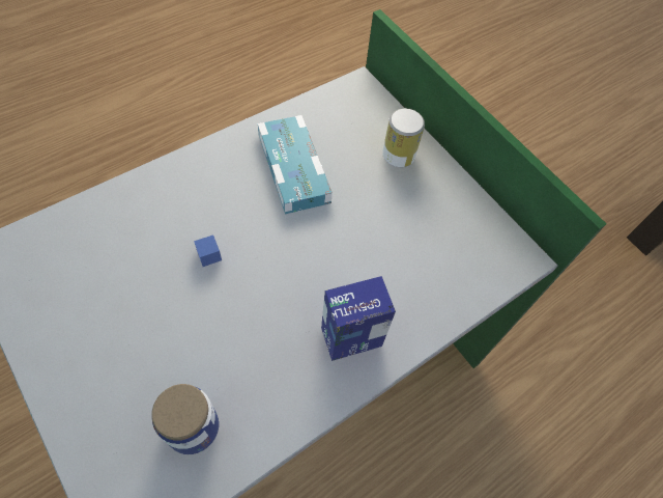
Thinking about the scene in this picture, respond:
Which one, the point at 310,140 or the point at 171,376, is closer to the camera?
the point at 171,376

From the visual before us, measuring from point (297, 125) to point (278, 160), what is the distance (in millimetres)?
106

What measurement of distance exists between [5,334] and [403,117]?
0.84 m

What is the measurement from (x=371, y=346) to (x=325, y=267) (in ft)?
0.61

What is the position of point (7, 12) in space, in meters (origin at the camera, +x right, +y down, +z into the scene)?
(-1.362, -0.994, 2.352)

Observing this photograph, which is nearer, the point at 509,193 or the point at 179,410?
the point at 179,410

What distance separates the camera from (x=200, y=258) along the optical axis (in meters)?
1.02

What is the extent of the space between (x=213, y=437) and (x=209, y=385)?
0.302ft

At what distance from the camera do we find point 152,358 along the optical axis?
0.95 m

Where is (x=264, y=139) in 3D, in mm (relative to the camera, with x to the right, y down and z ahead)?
(-141, -231, 1161)

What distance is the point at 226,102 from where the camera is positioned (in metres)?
2.17

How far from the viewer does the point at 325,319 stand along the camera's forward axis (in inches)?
36.20

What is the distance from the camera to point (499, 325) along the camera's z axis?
1.42 metres

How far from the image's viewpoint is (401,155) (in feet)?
3.78

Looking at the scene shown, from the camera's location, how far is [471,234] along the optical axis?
3.659ft

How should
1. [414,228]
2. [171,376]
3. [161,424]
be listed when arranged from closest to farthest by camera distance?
[161,424], [171,376], [414,228]

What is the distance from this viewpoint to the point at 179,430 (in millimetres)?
787
